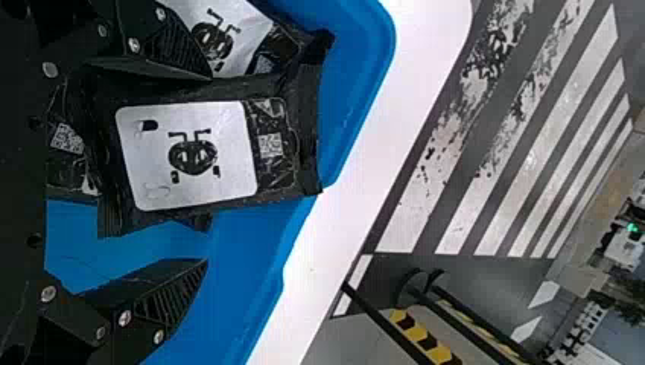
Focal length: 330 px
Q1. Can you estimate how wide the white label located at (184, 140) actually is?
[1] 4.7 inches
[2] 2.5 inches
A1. [2] 2.5 inches

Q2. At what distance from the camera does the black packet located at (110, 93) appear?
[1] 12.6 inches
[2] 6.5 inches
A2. [2] 6.5 inches

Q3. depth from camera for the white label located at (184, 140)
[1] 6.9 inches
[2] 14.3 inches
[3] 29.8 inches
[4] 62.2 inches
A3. [1] 6.9 inches

